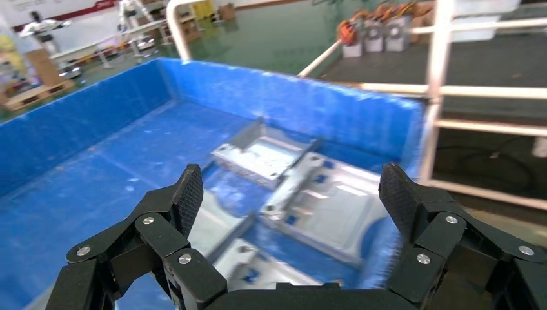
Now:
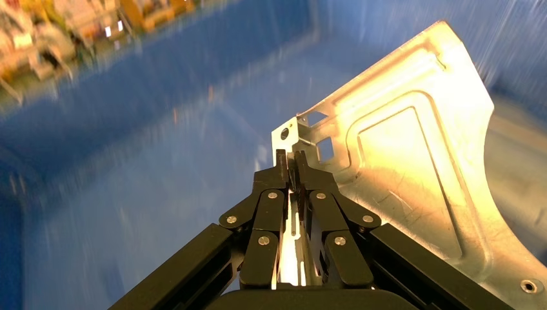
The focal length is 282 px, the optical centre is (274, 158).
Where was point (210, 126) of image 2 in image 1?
[92, 171]
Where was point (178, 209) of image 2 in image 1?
[66, 228]
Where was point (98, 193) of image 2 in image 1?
out of view
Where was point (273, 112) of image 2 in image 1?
[142, 154]
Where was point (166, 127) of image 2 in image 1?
[51, 178]
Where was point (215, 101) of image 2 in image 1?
[95, 154]
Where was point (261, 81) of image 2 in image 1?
[134, 136]
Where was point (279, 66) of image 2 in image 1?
[148, 125]
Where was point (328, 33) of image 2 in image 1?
[182, 101]
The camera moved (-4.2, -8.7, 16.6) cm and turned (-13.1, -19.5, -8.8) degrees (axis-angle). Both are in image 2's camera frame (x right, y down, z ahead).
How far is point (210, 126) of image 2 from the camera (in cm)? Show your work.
Match in image 1: (92, 171)
Lens distortion: small
Without the rotation = (92, 171) rotated by (13.1, 19.5, 8.8) degrees = (209, 90)
Parallax in y = 90 - 126 = -36 px
Pixels from centre = 90 - 158 = -68 px
Depth = (focal length · move down - pixels from centre · move ahead) / parallax = (282 · (-8.7) - (-68) · 16.6) / (-36) = (-2453.4 - (-1128.8)) / (-36) = -1324.6 / (-36) = 36.8 cm
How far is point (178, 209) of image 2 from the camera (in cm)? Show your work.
Match in image 1: (66, 228)
Lens distortion: small
Without the rotation = (66, 228) rotated by (13.1, 19.5, 8.8) degrees = (188, 136)
Parallax in y = 136 - 209 = -73 px
Pixels from centre = 136 - 158 = -22 px
Depth = (focal length · move down - pixels from centre · move ahead) / parallax = (282 · (-8.7) - (-22) · 16.6) / (-73) = (-2453.4 - (-365.2)) / (-73) = -2088.2 / (-73) = 28.6 cm
